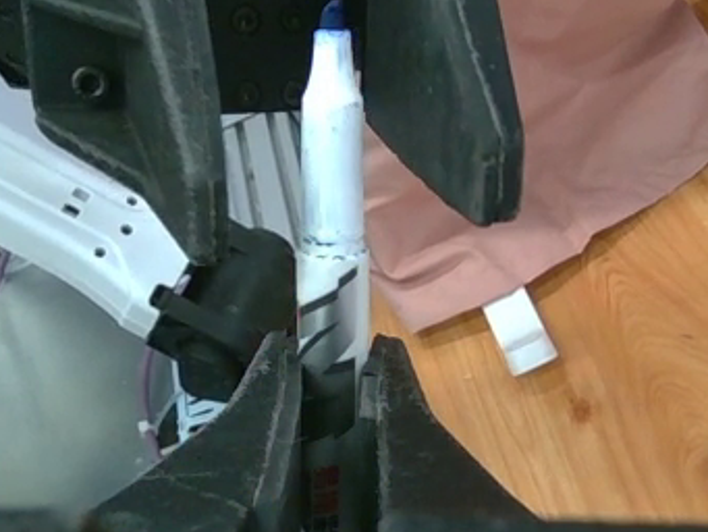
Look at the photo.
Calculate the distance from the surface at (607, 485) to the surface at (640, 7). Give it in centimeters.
roughly 30.1 cm
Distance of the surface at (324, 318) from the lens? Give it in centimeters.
That's 12.2 cm.
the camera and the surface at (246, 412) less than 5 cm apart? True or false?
false
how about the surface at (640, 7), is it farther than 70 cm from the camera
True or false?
false
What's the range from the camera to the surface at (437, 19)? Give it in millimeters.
Around 128 mm.
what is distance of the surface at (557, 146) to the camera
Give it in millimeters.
The camera is 612 mm from the surface at (557, 146).
